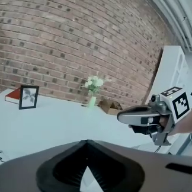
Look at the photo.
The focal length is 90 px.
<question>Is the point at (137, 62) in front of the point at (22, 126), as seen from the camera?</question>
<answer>nope</answer>
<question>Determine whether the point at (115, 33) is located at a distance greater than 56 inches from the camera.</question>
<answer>nope</answer>
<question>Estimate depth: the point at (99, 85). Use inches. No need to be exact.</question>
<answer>32</answer>
